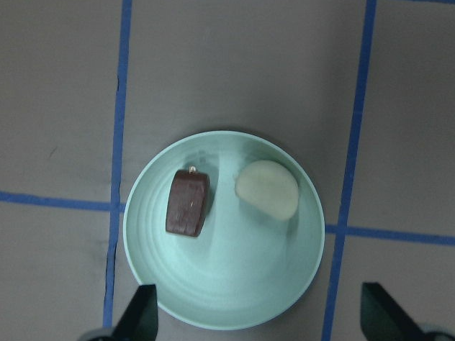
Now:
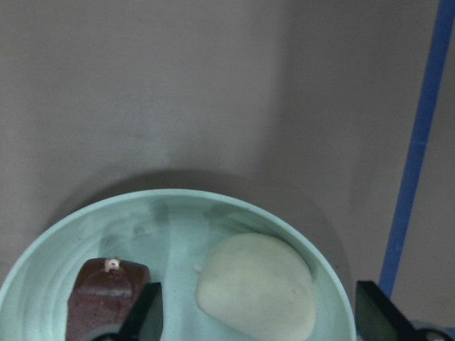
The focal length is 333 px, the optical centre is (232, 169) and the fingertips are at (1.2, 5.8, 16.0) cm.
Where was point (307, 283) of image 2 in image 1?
[294, 184]
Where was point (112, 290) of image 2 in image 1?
[192, 180]
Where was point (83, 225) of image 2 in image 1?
[174, 155]
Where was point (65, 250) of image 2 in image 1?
[164, 170]
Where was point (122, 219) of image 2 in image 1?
[194, 153]
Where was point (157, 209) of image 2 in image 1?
[213, 147]
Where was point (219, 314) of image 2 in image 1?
[247, 196]
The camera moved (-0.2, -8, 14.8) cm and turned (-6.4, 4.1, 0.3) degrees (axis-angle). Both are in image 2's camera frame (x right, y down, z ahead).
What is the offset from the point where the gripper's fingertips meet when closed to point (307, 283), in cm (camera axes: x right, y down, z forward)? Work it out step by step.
In image 1: (294, 184)
Lens distortion: small
Corrected for the turn = (294, 184) rotated by (6.4, -4.1, -0.3) degrees = (270, 147)
Shift in y = 147 - 283 = -136 px
Pixels from centre = 147 - 169 = -22 px
Depth = (focal length * move down - pixels from centre * move ahead) / shift = (333 * (-8) - (-22) * 14.8) / (-136) = (-2664 - (-325.6)) / (-136) = -2338.4 / (-136) = 17.2 cm
Right of the camera = (x - centre x) * depth / focal length = (307 - 232) * 17.2 / 333 = 3.9 cm
Down from the camera = (y - centre y) * depth / focal length = (283 - 169) * 17.2 / 333 = 5.9 cm
Offset = (right, down, depth) - fingertips = (3.9, 5.9, 17.2) - (1.2, 5.8, 16.0) = (2.7, 0.1, 1.2) cm
Would closing now pinch that exact spot? maybe
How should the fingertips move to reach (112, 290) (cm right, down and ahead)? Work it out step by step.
In image 1: (192, 180)
Lens distortion: small
Corrected for the turn = (192, 180) rotated by (6.4, -4.1, -0.3) degrees = (167, 143)
Shift in y = 143 - 290 = -147 px
Pixels from centre = 143 - 169 = -26 px
Depth = (focal length * move down - pixels from centre * move ahead) / shift = (333 * (-8) - (-26) * 14.8) / (-147) = (-2664 - (-384.8)) / (-147) = -2279.2 / (-147) = 15.5 cm
Right of the camera = (x - centre x) * depth / focal length = (112 - 232) * 15.5 / 333 = -5.6 cm
Down from the camera = (y - centre y) * depth / focal length = (290 - 169) * 15.5 / 333 = 5.6 cm
Offset = (right, down, depth) - fingertips = (-5.6, 5.6, 15.5) - (1.2, 5.8, 16.0) = (-6.8, -0.2, -0.5) cm
Would closing now pinch that exact spot? no
